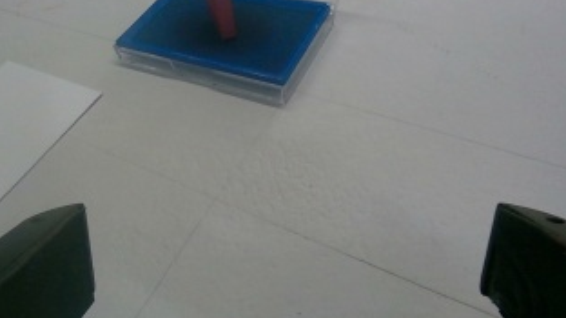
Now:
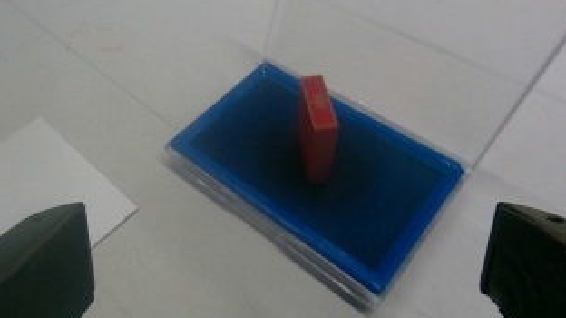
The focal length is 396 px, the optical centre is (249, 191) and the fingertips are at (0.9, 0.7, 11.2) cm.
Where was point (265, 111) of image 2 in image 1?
[184, 8]
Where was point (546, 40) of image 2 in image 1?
out of view
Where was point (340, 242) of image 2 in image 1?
[251, 65]
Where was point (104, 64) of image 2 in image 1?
[51, 17]
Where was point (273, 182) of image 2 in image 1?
[198, 46]
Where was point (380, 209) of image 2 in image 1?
[276, 41]
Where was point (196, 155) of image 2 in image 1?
[139, 45]
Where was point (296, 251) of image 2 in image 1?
[224, 86]
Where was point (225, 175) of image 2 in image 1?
[164, 51]
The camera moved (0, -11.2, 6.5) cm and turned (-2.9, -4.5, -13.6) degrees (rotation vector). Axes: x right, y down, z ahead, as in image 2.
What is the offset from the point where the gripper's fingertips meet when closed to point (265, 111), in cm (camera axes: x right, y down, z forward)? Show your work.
Match in image 1: (184, 8)
Lens distortion: small
Without the rotation = (184, 8) rotated by (2.9, 4.5, 13.6) degrees = (262, -22)
Shift in y = -22 − 111 = -133 px
Pixels from centre = -22 − 191 = -213 px
Depth = (focal length × move down − pixels from centre × move ahead) ÷ shift = (396 × (-11.2) − (-213) × 6.5) ÷ (-133) = (-4435.2 − (-1384.5)) ÷ (-133) = -3050.7 ÷ (-133) = 22.9 cm
Right of the camera = (x − centre x) × depth ÷ focal length = (265 − 249) × 22.9 ÷ 396 = 0.9 cm
Down from the camera = (y − centre y) × depth ÷ focal length = (111 − 191) × 22.9 ÷ 396 = -4.6 cm
From the fingertips = (right, down, depth) − fingertips = (0.9, -4.6, 22.9) − (0.9, 0.7, 11.2) = (0.0, -5.3, 11.7) cm
Between the fingers? no
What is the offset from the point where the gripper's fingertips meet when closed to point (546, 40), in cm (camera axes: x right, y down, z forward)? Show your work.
Match in image 1: out of view, so can't triangulate
Depth by eye ≈ 17.0 cm
Right of the camera ≈ 12.9 cm
Down from the camera ≈ -6.6 cm
From the fingertips = (right, down, depth) − fingertips = (12.9, -6.6, 17.0) − (0.9, 0.7, 11.2) = (12.0, -7.3, 5.8) cm
Between the fingers? no
